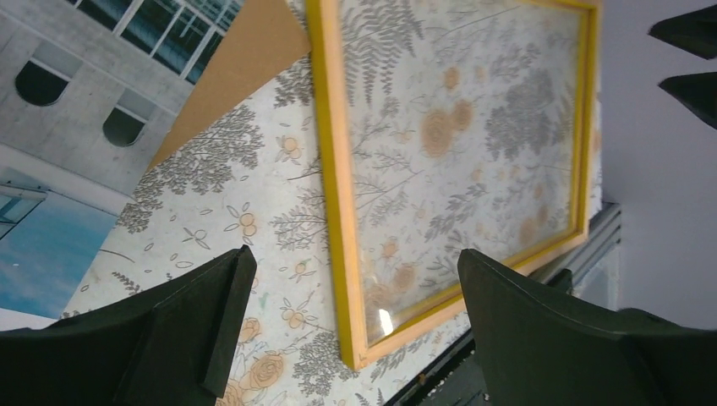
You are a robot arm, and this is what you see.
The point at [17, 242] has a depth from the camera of 176 millimetres.
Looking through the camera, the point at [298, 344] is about 287 millimetres away.
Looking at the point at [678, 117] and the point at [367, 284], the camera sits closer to the point at [367, 284].
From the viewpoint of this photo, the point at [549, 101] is 462 millimetres away.
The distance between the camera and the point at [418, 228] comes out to 350 millimetres.
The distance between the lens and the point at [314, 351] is 298 millimetres.
